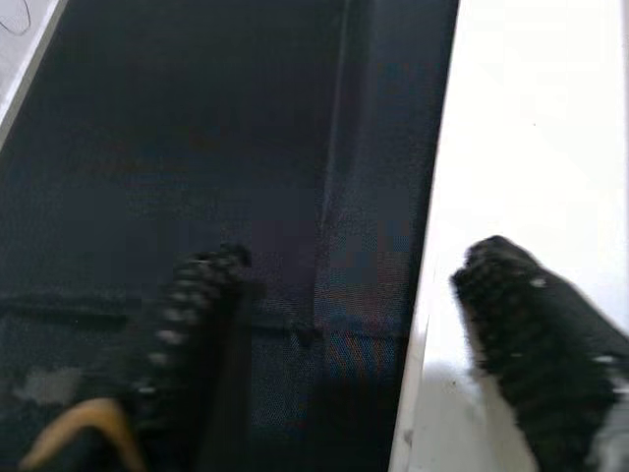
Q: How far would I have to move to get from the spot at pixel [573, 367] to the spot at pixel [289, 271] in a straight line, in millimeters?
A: 71mm
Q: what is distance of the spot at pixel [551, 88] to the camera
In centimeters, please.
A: 13.0cm
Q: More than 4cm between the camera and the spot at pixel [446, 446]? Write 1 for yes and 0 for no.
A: 1
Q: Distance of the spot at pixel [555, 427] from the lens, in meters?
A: 0.063m
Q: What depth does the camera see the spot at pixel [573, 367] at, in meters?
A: 0.061m
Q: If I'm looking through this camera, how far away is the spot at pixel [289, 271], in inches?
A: 4.5in
